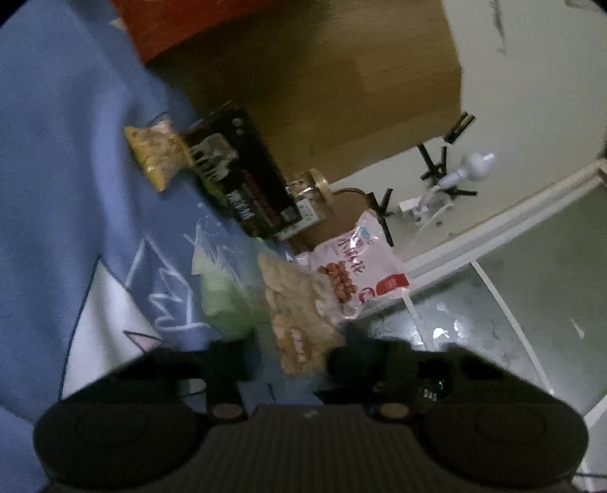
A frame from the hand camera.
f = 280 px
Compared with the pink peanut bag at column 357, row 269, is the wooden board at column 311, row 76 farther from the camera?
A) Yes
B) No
B)
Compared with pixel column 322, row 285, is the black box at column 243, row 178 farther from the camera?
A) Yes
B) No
A)
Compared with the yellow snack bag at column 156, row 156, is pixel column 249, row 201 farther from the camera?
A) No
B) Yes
B)
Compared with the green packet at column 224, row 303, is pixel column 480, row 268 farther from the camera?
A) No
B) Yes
B)
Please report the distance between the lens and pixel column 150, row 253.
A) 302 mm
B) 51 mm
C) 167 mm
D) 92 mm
C)
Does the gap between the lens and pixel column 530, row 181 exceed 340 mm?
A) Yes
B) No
A)
